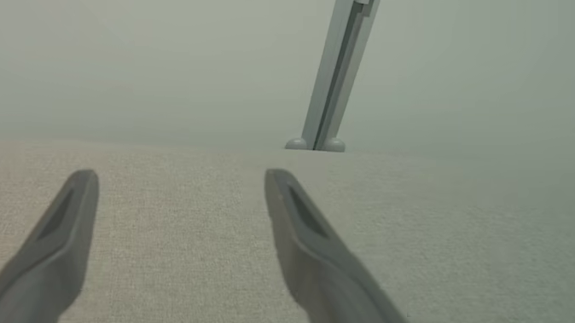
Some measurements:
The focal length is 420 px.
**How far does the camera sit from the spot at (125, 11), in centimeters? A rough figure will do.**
61 cm

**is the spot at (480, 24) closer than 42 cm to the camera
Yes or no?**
no

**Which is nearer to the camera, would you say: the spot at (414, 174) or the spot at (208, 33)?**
the spot at (414, 174)

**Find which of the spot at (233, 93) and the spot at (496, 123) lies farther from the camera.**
the spot at (496, 123)

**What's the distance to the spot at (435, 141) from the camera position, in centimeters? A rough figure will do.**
89 cm

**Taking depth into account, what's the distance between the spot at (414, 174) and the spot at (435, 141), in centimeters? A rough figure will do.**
43 cm

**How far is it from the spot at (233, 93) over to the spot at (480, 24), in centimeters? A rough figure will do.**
43 cm

